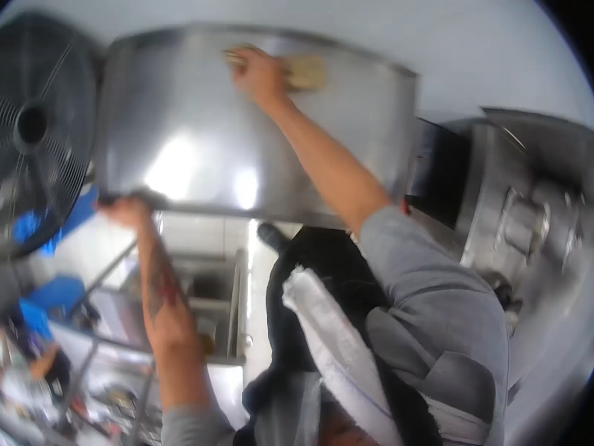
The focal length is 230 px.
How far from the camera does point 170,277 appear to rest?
34.4 centimetres

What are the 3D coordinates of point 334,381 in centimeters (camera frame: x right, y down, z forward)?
(3.7, 13.7, 16.2)

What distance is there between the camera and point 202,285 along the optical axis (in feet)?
3.877

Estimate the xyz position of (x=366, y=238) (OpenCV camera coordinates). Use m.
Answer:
(0.096, 0.021, 0.303)

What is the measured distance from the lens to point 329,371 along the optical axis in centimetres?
17.4

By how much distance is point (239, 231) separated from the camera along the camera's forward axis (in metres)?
1.338

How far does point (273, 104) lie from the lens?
36.4 centimetres

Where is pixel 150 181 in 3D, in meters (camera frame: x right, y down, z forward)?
(-0.338, -0.101, 0.443)

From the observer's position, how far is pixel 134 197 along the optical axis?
1.174 feet

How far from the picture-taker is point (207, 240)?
1.219m

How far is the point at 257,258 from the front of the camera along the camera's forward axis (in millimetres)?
3490

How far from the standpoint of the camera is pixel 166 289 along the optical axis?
1.051 ft

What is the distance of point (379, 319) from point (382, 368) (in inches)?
3.01
